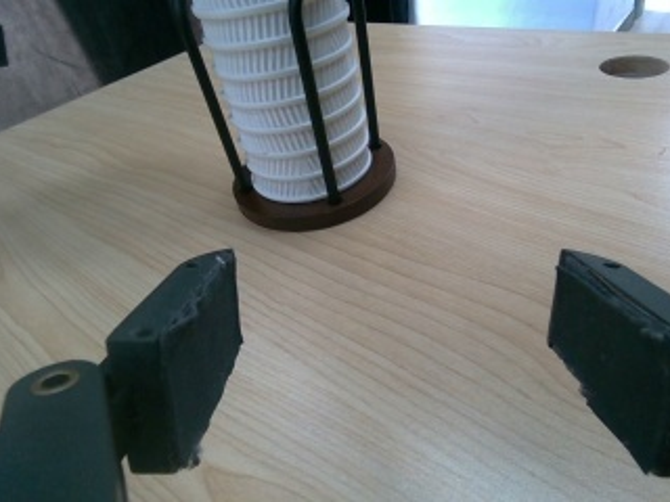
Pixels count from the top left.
[request] Say the depth of point (x=47, y=295).
A: 27 centimeters B: 13 centimeters
[reply] A
[request] Between point (x=162, y=97) and point (x=80, y=147), what's closest to the camera?
A: point (x=162, y=97) B: point (x=80, y=147)
[reply] B
[request] Please determine whether point (x=162, y=28) is closer to the camera than point (x=526, y=367).
A: No B: Yes
[reply] A
[request] What distance is point (x=199, y=78) from the camera at?
A: 42 centimeters B: 128 centimeters C: 73 centimeters D: 24 centimeters
[reply] D
[request] Distance of point (x=304, y=243) from the lens?
A: 16 centimeters B: 26 centimeters C: 69 centimeters D: 42 centimeters
[reply] B
[request] How far is point (x=304, y=243) from point (x=526, y=367)?
A: 21 centimeters B: 9 centimeters C: 13 centimeters D: 6 centimeters
[reply] C
